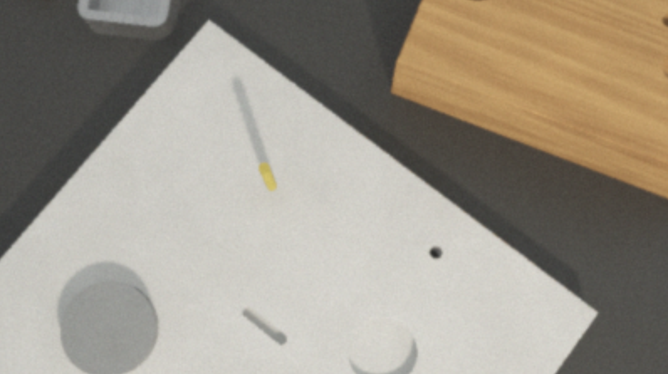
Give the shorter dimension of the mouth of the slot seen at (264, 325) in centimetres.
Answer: about 0.5 cm
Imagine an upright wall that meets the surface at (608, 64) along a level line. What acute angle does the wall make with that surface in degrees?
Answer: about 90 degrees
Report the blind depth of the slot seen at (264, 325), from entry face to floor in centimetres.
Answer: about 0.5 cm
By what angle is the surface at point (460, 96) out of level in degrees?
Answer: about 90 degrees
